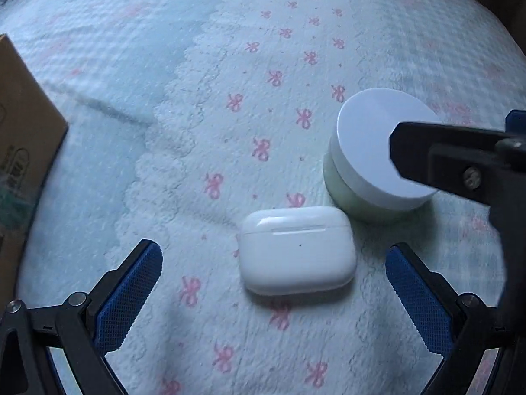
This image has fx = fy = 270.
**Would you mind estimating how wide the white earbud case is?**
Something like 5.7 cm.

**How far does the camera sit from the white earbud case?**
Estimated at 12.0 cm.

